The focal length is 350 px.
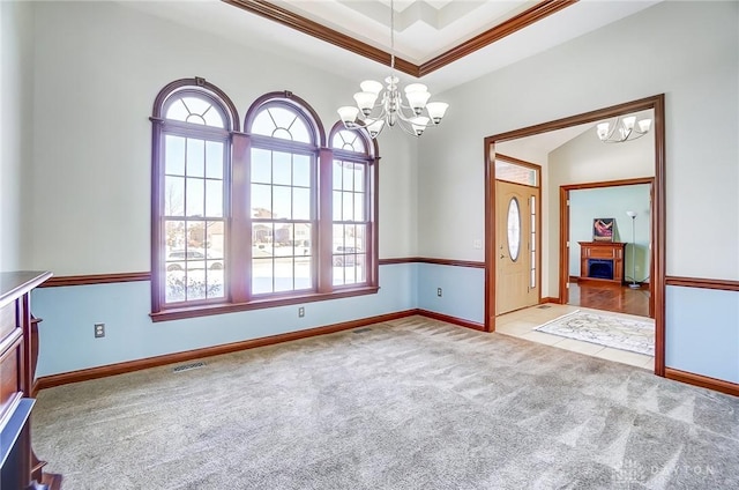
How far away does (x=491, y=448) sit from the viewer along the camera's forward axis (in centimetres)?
214

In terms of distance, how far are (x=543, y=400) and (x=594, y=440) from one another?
1.79 ft

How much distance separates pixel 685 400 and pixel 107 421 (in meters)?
4.36

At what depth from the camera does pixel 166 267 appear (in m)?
3.56

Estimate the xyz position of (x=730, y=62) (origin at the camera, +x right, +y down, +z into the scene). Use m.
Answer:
(2.99, -1.50, 2.88)

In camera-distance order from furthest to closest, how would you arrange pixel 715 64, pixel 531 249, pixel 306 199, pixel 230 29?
1. pixel 531 249
2. pixel 306 199
3. pixel 230 29
4. pixel 715 64

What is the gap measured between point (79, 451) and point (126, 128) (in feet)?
8.76

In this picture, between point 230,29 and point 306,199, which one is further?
point 306,199

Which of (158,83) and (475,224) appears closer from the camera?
(158,83)

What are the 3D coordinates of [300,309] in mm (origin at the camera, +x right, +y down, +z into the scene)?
(-864, 806, 4383)

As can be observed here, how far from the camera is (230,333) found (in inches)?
152

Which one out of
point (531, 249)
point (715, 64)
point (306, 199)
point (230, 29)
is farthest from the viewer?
point (531, 249)

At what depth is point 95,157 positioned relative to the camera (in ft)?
10.3

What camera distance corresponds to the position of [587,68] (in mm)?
3701

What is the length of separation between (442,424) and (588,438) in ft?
3.02

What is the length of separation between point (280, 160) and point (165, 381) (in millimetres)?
2648

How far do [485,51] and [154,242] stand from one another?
414 cm

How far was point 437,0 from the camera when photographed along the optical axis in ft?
12.4

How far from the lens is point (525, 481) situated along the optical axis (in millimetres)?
1863

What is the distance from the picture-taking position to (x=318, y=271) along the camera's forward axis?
4582 mm

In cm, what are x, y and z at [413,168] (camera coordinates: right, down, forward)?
(72, -124, 562)

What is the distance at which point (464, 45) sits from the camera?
404cm

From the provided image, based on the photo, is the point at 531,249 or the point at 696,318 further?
the point at 531,249
